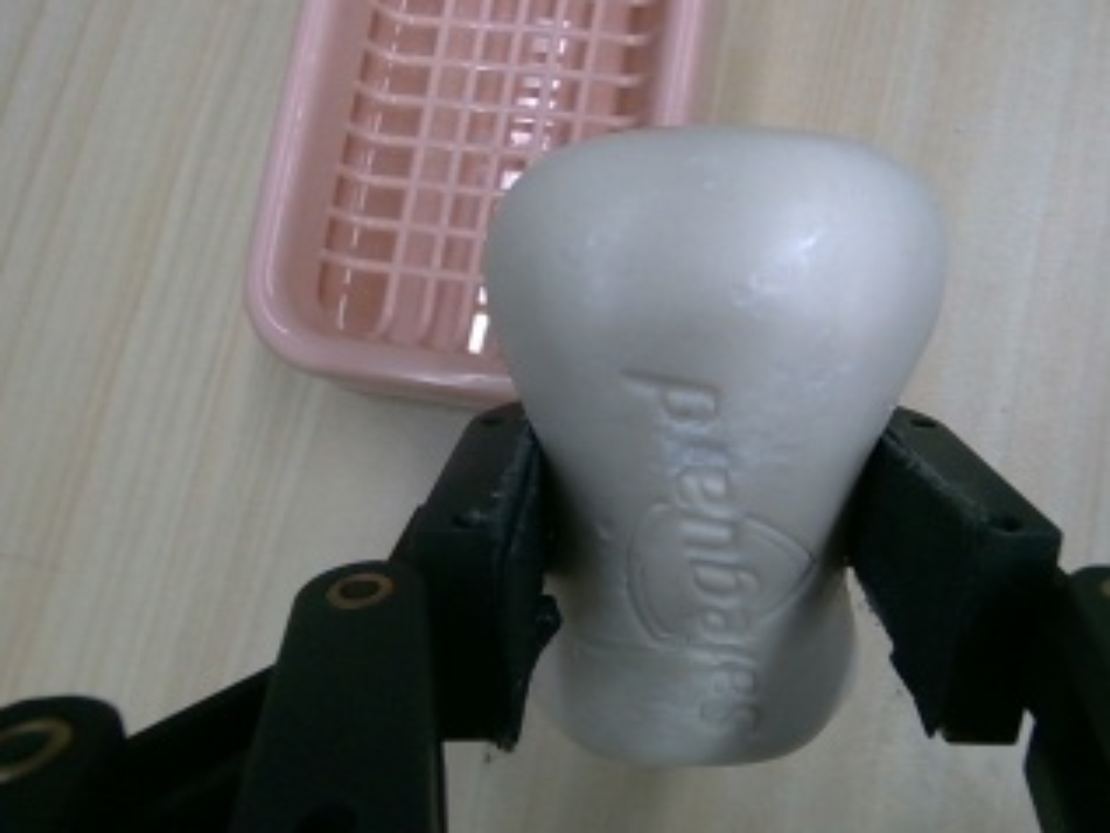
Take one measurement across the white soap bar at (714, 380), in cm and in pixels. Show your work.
Actual size ~ 7.4 cm
Edge pixels: (714, 127), (714, 761)
Size in pixels = 761 - 127 = 634 px
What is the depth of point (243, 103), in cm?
19.4
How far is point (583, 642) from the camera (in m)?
0.092
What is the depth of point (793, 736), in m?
0.095
